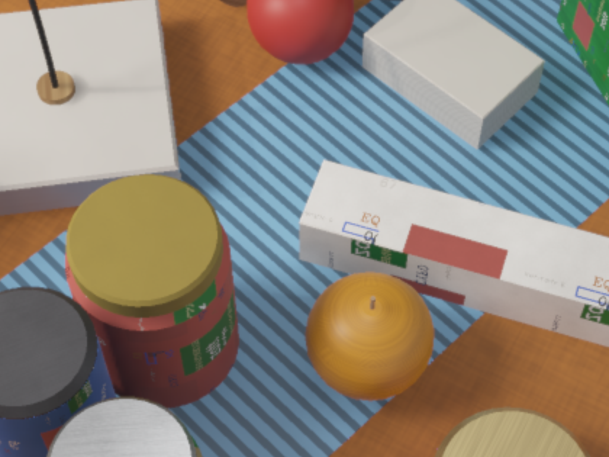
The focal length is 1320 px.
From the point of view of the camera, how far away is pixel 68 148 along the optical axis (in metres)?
0.764

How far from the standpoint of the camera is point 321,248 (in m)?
0.738

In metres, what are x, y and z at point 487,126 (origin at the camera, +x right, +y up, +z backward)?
(0.109, 0.060, -0.786)

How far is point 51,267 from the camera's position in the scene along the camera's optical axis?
29.73 inches

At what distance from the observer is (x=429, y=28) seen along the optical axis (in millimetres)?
805

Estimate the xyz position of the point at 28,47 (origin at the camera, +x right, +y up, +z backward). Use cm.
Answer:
(-16.5, 10.8, -80.3)

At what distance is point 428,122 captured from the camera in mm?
808

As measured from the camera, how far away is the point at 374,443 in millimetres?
698

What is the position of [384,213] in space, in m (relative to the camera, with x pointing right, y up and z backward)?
(0.044, 0.008, -0.725)

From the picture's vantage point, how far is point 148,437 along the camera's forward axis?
0.553 m

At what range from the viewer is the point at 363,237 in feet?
2.354

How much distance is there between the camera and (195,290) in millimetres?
620
